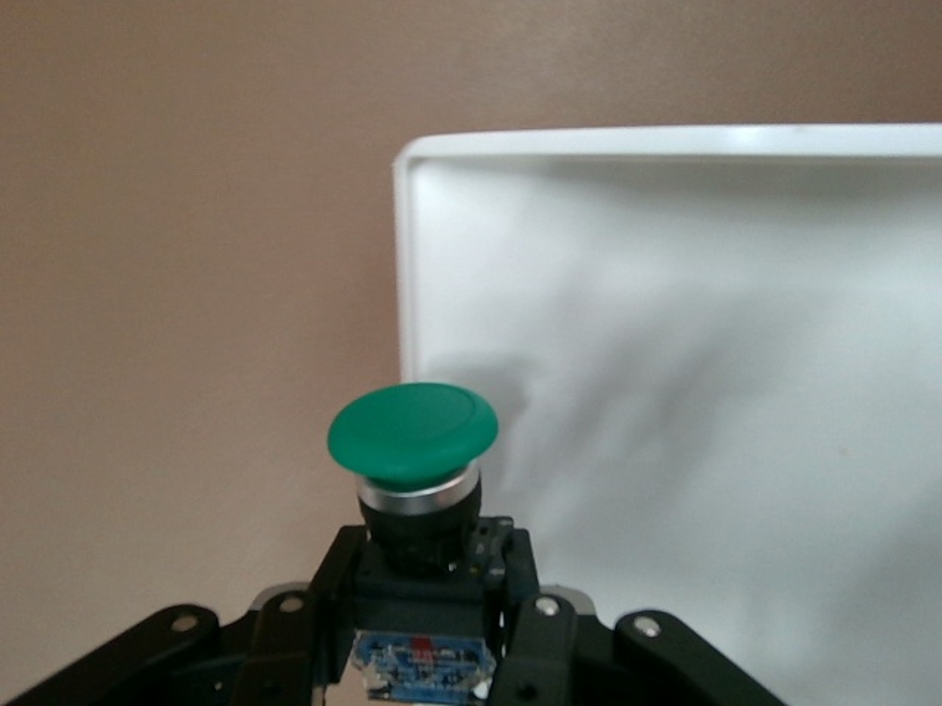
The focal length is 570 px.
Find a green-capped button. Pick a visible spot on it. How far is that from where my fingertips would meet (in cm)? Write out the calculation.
Where the fingertips would meet: at (437, 562), depth ≈ 16.4 cm
Green-capped button: at (406, 434), depth ≈ 12.7 cm
Ahead = object depth − fingertip depth = 12.7 − 16.4 = -3.7 cm
Right of the fingertips ≈ -0.4 cm
Down from the fingertips ≈ -4.2 cm
Straight-line distance = √(ahead² + right² + down²) = √((-3.7)² + (-0.4)² + (-4.2)²) = 5.6 cm
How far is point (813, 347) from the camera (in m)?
0.159
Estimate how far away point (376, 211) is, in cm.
24.0
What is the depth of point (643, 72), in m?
0.208
